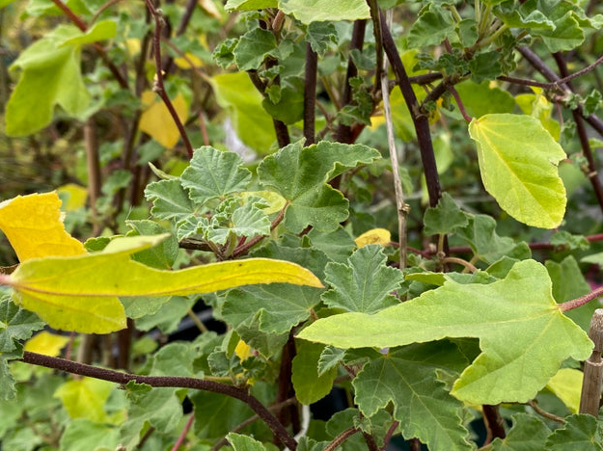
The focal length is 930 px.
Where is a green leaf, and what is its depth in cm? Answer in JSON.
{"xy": [484, 317], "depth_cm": 32.9}
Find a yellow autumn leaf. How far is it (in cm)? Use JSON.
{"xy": [120, 275], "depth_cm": 28.9}
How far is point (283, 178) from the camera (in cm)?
39.4
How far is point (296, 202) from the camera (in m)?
0.393
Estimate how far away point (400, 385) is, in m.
0.367
